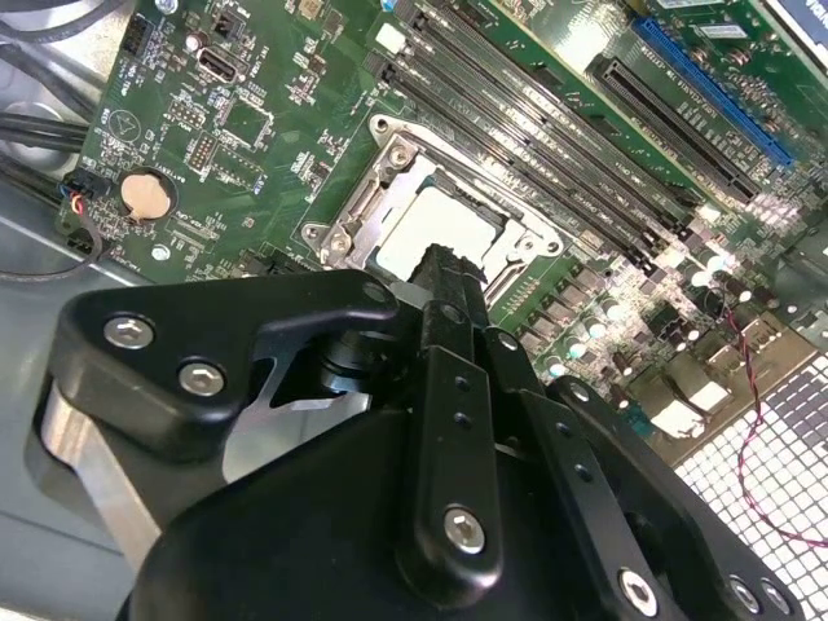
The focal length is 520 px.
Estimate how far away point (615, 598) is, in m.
0.061
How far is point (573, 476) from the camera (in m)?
0.080
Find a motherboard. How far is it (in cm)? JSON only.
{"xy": [622, 158], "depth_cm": 21.3}
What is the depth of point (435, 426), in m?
0.078
